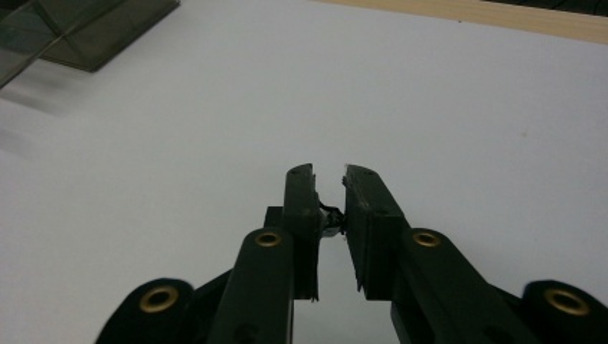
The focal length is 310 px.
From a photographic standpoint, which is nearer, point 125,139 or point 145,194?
point 145,194

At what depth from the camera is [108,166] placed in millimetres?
214

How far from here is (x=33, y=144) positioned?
0.233 m

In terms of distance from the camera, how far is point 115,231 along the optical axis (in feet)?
0.601

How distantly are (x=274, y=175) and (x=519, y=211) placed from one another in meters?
0.141

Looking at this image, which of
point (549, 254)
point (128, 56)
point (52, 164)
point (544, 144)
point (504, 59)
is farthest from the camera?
point (128, 56)

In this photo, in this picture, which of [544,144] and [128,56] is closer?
[544,144]

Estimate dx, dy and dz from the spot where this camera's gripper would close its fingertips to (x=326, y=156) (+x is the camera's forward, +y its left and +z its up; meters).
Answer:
(0.091, -0.006, 0.016)

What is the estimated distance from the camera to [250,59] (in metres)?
0.272

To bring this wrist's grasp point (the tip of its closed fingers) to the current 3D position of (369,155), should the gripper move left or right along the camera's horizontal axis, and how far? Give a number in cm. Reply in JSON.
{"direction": "right", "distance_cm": 3.3}

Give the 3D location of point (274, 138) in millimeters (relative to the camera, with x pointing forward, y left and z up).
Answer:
(216, 20, 23)

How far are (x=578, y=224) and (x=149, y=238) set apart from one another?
0.234 metres

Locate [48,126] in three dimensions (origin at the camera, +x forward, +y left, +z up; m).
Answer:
(0.243, 0.201, 0.035)

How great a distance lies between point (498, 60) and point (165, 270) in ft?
0.914

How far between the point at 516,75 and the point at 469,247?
0.501 ft

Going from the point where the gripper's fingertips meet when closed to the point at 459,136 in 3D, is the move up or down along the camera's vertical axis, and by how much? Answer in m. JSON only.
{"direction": "up", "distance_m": 0.029}

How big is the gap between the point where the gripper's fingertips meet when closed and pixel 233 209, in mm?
90

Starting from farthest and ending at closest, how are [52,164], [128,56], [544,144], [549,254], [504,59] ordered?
[128,56]
[504,59]
[52,164]
[544,144]
[549,254]

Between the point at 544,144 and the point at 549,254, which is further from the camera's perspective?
the point at 544,144

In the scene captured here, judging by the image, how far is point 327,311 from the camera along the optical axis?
14.9cm

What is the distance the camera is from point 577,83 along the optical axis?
223 mm

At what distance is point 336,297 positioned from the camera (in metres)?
0.152

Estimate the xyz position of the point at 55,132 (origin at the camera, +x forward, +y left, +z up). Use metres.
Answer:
(0.239, 0.192, 0.030)

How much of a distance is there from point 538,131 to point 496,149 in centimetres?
3.4

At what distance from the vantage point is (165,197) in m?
0.195

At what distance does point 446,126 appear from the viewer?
0.687ft

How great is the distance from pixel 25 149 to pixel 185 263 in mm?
170
